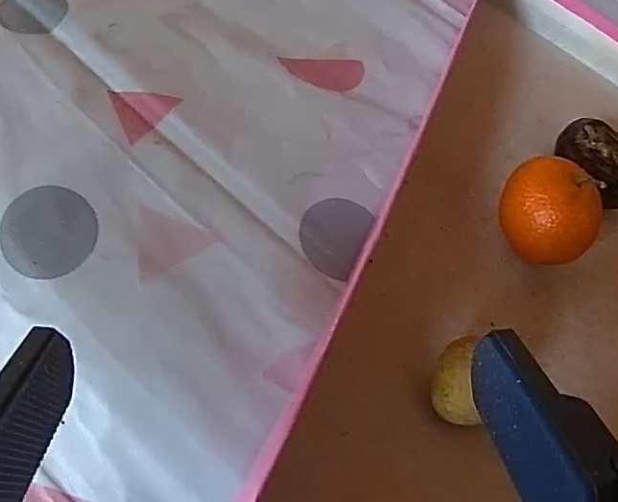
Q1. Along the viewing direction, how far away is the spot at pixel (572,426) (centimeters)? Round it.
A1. approx. 9 cm

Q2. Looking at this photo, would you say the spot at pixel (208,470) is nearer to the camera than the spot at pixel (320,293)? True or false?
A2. true

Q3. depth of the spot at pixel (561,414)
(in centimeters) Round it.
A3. approx. 9 cm

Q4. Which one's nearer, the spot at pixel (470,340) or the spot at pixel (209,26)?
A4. the spot at pixel (470,340)

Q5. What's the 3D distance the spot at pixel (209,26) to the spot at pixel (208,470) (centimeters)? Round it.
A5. approx. 17 cm

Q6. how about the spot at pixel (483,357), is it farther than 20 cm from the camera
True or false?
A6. false

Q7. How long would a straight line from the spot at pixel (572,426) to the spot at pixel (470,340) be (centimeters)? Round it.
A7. approx. 8 cm

